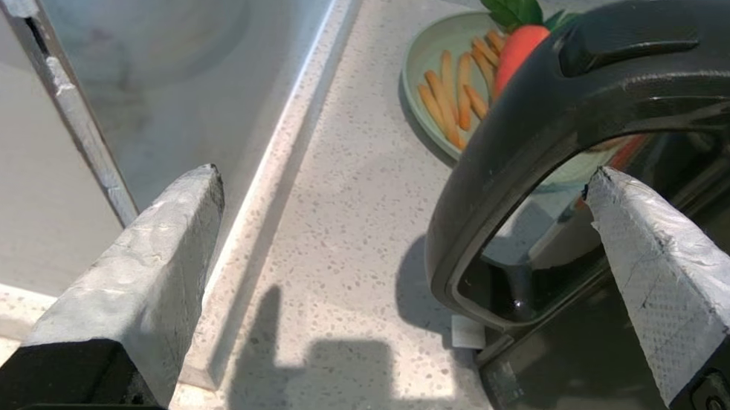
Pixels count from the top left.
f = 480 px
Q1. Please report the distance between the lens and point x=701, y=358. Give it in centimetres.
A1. Looks like 7.8 cm.

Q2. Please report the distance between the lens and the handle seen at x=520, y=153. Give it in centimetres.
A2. Looks like 12.9 cm.

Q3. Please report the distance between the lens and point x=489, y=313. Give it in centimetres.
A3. Looks like 19.6 cm.

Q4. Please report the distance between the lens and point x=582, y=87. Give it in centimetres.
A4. Looks like 11.4 cm.

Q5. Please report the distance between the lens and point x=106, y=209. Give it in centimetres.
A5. Looks like 14.9 cm.

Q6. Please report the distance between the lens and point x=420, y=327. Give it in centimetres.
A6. Looks like 29.5 cm.

